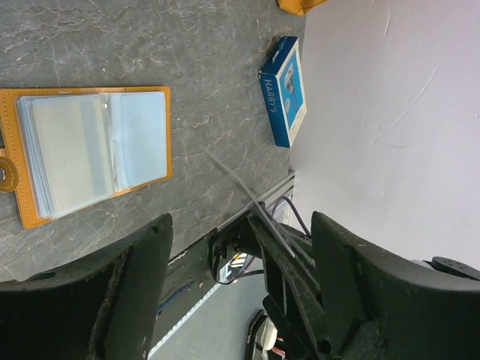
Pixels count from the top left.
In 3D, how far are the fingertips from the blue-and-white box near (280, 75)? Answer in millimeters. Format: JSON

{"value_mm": 420}

